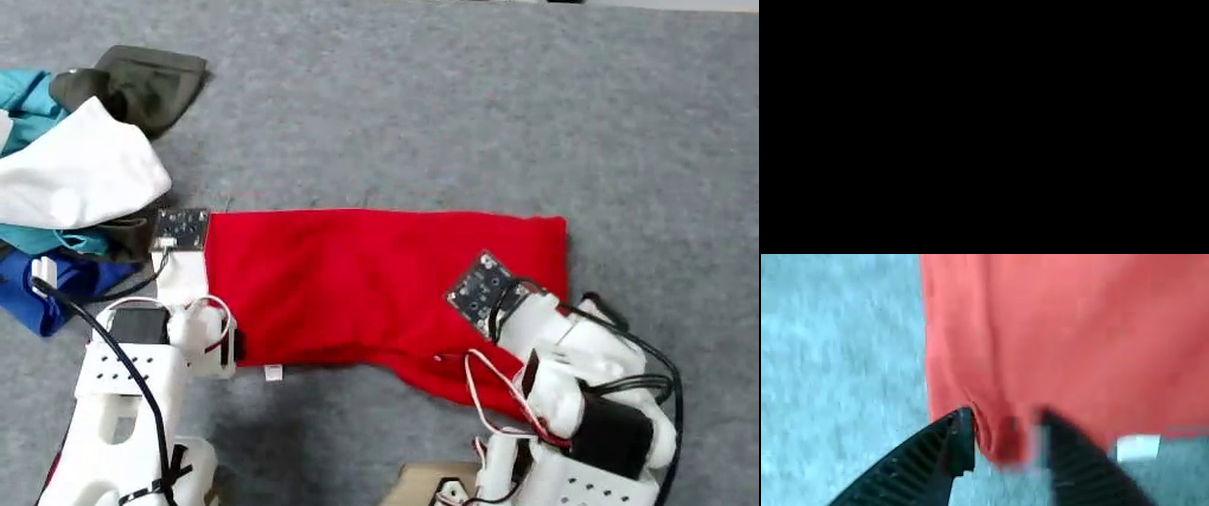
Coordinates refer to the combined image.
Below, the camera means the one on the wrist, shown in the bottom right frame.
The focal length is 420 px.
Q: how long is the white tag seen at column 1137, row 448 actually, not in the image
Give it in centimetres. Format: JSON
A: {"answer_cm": 1.6}
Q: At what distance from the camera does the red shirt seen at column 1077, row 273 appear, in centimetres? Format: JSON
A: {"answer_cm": 15.2}
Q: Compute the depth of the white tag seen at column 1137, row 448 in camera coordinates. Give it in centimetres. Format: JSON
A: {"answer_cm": 15.7}
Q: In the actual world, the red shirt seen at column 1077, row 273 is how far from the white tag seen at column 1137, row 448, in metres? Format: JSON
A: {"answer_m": 0.068}
